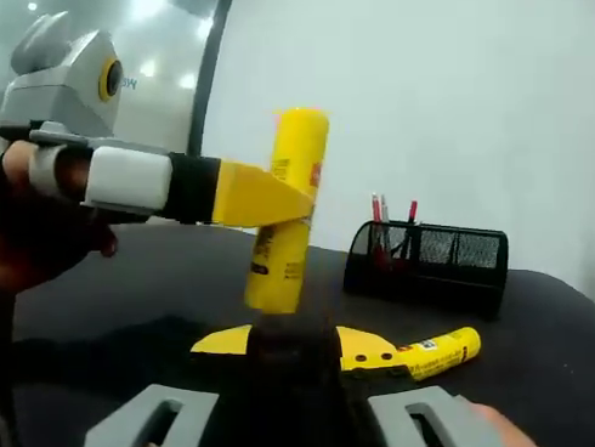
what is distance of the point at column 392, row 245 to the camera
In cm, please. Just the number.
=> 38.1
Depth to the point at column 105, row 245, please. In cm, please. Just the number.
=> 13.9
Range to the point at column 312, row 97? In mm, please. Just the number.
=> 710
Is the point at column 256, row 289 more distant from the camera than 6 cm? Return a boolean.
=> True
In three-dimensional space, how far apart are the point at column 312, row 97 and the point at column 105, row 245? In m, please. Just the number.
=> 0.715
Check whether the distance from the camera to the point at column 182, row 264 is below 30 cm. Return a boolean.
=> False
